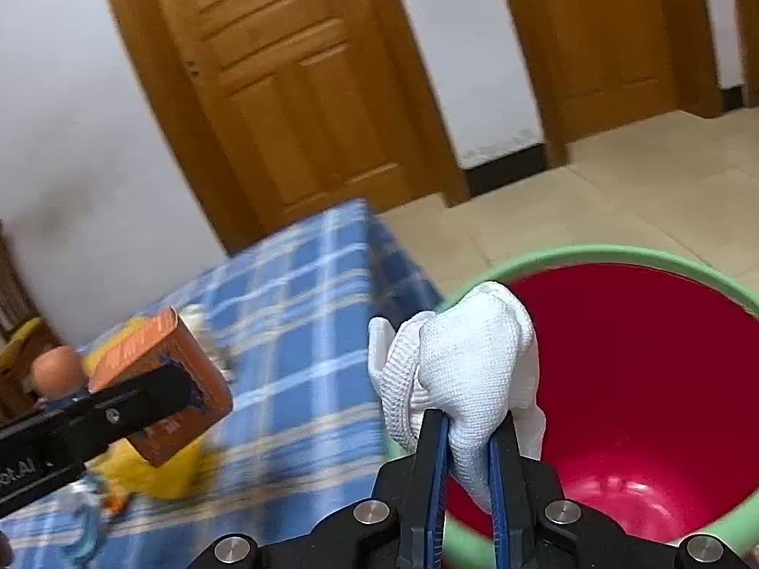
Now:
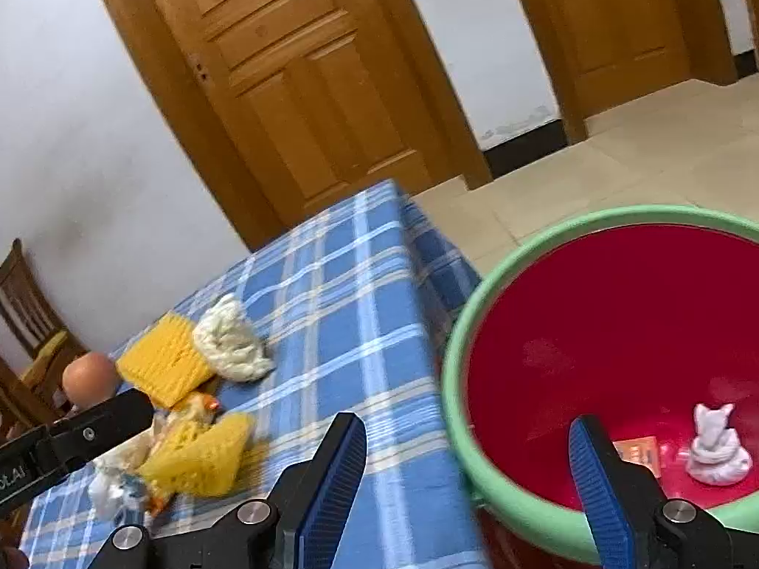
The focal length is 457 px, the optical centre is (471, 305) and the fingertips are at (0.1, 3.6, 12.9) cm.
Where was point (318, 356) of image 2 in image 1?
[275, 372]
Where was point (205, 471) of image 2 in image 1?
[162, 474]
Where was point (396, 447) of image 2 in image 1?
[339, 467]
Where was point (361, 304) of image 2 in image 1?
[320, 324]
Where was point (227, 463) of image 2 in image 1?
[182, 468]
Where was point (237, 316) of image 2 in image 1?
[203, 325]
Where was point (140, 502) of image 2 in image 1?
[99, 498]
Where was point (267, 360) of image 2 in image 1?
[228, 371]
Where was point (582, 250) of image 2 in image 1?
[535, 286]
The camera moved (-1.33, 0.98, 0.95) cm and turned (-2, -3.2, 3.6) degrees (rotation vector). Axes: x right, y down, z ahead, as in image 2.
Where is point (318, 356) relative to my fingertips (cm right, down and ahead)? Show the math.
In image 1: (275, 372)
Lens distortion: too large to triangulate
Depth ≈ 29.2 cm
Right of the camera ≈ -10.3 cm
Down from the camera ≈ 3.4 cm
Offset = (right, down, depth) - fingertips = (-10.3, 3.4, 29.2) - (0.1, 3.6, 12.9) = (-10.4, -0.2, 16.3) cm
If I closed now, would that point be between the fingertips? no
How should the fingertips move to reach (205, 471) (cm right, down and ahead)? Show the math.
In image 1: (162, 474)
Lens distortion: too large to triangulate
Depth ≈ 20.7 cm
Right of the camera ≈ -14.6 cm
Down from the camera ≈ 9.1 cm
Offset = (right, down, depth) - fingertips = (-14.6, 9.1, 20.7) - (0.1, 3.6, 12.9) = (-14.7, 5.5, 7.8) cm
If I closed now, would that point be between the fingertips? no
